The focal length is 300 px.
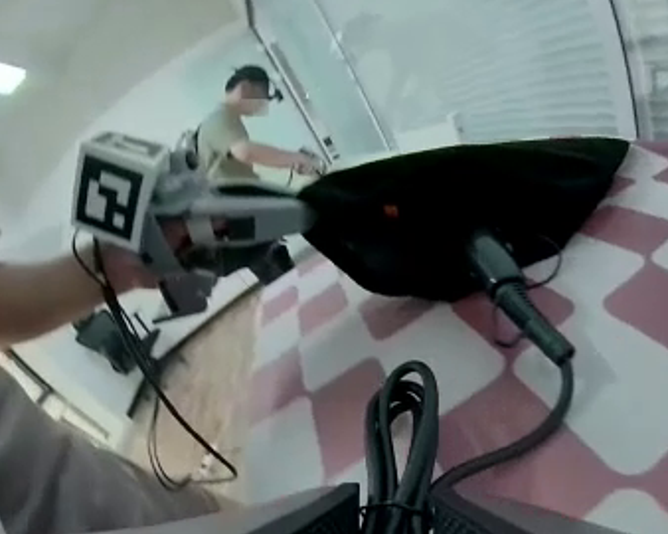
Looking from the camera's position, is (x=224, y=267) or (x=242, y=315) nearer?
(x=224, y=267)

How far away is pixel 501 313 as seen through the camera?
0.609ft

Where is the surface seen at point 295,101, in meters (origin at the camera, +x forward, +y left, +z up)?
(2.949, 0.413, 1.609)

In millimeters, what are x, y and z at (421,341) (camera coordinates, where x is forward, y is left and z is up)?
(208, -64, -53)

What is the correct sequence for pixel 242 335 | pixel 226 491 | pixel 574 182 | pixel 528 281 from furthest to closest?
pixel 242 335, pixel 226 491, pixel 574 182, pixel 528 281

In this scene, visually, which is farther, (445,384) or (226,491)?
(226,491)

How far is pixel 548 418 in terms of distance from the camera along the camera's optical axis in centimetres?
10.4

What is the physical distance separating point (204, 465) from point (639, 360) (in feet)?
6.751

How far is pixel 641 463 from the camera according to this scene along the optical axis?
61 millimetres

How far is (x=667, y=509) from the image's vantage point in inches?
1.63

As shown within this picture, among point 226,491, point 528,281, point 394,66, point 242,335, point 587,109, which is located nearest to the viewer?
point 528,281

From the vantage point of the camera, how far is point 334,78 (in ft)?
4.740

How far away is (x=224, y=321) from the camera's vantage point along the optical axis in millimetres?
3483

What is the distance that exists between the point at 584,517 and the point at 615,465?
2.7cm

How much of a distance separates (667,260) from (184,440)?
2.544m

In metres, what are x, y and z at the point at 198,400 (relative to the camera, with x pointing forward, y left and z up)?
(2.267, 1.148, -1.018)

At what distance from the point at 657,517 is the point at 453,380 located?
0.128 meters

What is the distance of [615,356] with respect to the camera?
107 mm

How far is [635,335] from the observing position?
109mm

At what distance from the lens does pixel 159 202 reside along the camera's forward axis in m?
0.223

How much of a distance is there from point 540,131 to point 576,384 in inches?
23.15

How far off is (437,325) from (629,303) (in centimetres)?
13.5

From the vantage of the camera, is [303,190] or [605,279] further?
[303,190]
